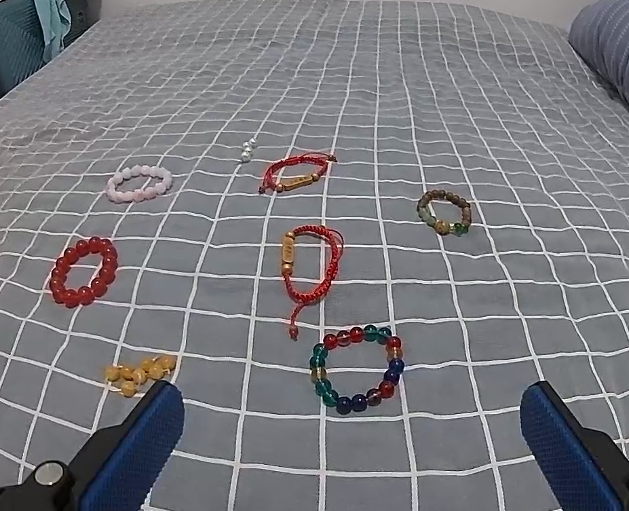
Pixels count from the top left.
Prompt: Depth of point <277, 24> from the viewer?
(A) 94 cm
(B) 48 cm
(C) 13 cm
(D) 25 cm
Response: A

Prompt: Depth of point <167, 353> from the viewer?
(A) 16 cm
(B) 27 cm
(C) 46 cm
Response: B

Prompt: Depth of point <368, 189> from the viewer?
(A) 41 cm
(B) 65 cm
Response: A

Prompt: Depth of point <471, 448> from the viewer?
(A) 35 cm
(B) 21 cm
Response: B

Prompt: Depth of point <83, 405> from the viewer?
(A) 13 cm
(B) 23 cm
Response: B

